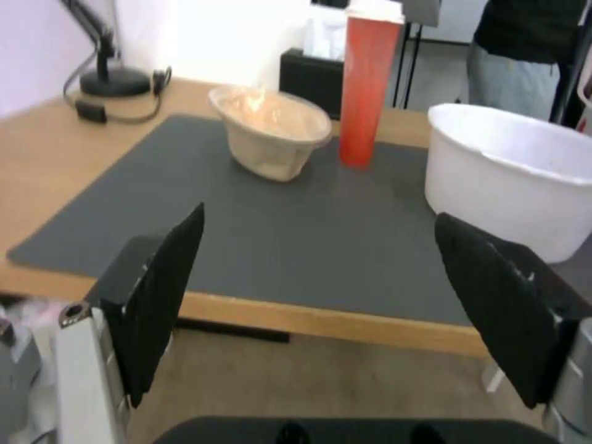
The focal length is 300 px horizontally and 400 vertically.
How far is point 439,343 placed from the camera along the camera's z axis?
0.278m

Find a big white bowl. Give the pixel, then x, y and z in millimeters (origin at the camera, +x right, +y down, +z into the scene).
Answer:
(512, 172), at (228, -37, 309)

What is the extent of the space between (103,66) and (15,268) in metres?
0.446

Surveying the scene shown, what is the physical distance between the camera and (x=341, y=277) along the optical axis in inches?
11.94

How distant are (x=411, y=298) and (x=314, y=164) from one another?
0.242 meters

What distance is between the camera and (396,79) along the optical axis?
106.23 inches

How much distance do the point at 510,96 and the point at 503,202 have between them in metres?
1.052

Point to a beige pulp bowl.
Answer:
[271, 132]

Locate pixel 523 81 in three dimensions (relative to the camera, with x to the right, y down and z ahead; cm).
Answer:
(84.9, -38.4, 109.2)

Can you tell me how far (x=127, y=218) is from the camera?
32.6 centimetres

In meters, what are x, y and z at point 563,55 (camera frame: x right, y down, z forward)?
(0.950, -0.436, 1.044)

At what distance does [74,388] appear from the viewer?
60mm

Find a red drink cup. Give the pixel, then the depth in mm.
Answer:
(367, 87), 450 mm

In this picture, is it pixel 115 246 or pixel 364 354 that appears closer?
pixel 115 246

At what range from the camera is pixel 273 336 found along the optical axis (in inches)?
48.32

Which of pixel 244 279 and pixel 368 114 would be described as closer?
pixel 244 279

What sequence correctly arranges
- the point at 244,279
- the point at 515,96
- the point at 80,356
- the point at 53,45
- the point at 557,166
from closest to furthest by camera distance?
the point at 80,356, the point at 244,279, the point at 557,166, the point at 53,45, the point at 515,96

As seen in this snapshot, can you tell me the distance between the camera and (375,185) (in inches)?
18.04

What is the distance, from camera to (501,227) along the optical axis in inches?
13.34

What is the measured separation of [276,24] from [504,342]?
0.845 meters
